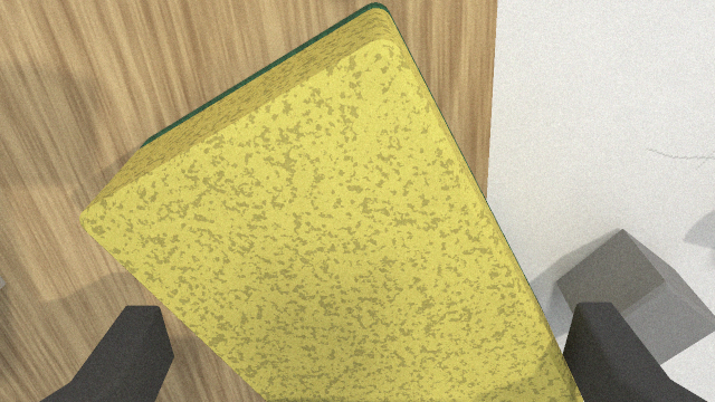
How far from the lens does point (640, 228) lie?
0.463ft

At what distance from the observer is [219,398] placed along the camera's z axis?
18.1 centimetres

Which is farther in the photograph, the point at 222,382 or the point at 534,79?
the point at 222,382

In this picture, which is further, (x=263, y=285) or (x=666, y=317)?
(x=666, y=317)

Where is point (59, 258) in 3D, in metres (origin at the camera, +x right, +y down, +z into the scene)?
(-0.090, 0.017, 0.146)

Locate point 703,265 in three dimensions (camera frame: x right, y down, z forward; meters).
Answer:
(0.106, 0.020, 0.148)

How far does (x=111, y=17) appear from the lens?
11.0cm

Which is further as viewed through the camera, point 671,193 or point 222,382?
point 222,382

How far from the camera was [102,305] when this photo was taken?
0.16 meters

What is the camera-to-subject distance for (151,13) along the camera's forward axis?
110 millimetres

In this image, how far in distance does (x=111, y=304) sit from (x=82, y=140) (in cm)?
5.8

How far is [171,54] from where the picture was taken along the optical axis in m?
0.11

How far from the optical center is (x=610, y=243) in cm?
14.1

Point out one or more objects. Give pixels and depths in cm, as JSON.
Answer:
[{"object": "block", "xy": [640, 295], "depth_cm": 12.4}, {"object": "sponge", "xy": [333, 236], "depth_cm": 9.6}]

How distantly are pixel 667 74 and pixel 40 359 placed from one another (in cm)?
21.2

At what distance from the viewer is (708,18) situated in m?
0.11
